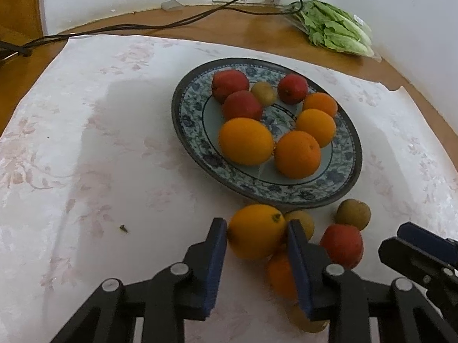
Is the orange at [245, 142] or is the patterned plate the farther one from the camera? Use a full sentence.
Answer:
Of the pair the orange at [245, 142] and the patterned plate, the one farther out is the patterned plate.
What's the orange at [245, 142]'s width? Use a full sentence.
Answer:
To fit around the orange at [245, 142], the fingers should spread 1.5 inches.
